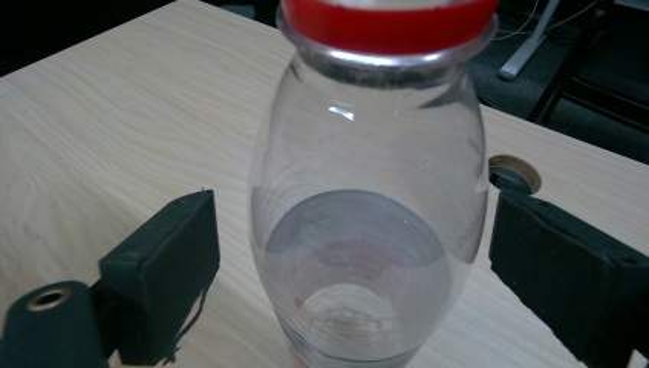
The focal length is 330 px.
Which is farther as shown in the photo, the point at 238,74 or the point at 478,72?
the point at 478,72

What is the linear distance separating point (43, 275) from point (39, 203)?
76mm

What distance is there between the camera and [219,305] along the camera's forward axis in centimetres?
23.0

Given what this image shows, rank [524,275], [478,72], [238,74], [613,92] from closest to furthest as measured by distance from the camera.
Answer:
[524,275] < [238,74] < [613,92] < [478,72]

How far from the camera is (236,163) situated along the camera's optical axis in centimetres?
31.3

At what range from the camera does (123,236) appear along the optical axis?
0.27 metres

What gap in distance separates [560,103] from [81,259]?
163.0 cm

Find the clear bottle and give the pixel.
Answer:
(368,230)

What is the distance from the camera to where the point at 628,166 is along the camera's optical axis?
311 mm

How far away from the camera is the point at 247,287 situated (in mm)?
238

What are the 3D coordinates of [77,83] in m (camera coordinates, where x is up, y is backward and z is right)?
(0.120, -0.395, -0.295)

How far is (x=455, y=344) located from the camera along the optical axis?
21.5 cm

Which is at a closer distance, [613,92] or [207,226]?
[207,226]

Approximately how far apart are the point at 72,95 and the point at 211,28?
20.1cm

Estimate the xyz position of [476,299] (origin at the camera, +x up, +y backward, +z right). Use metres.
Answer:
(-0.081, -0.232, 0.107)

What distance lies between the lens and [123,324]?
0.201 ft

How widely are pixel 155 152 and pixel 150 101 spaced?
8.5 cm

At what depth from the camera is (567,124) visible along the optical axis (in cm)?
126.3
